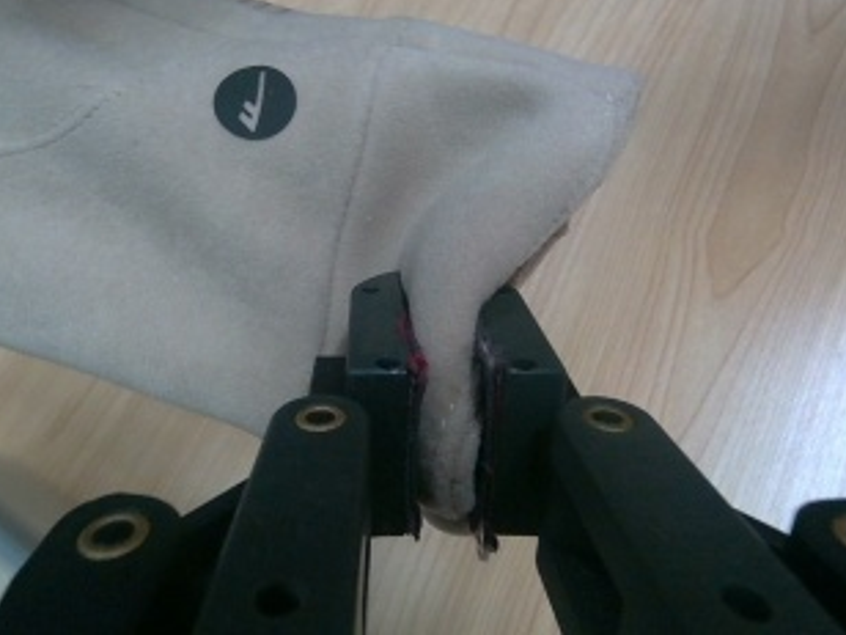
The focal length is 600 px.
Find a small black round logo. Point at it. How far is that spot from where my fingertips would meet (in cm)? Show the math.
Where the fingertips would meet: pixel (424, 345), depth ~ 11.4 cm
Small black round logo: pixel (262, 119), depth ~ 12.5 cm
Ahead = object depth - fingertip depth = 12.5 - 11.4 = 1.1 cm
Right of the fingertips ~ -3.3 cm
Down from the fingertips ~ -4.7 cm
Distance = sqrt(ahead**2 + right**2 + down**2) = sqrt(1.1**2 + (-3.3)**2 + (-4.7)**2) = 5.8 cm
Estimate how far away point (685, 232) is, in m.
0.220
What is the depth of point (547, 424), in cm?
7.5
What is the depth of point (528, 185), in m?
0.105
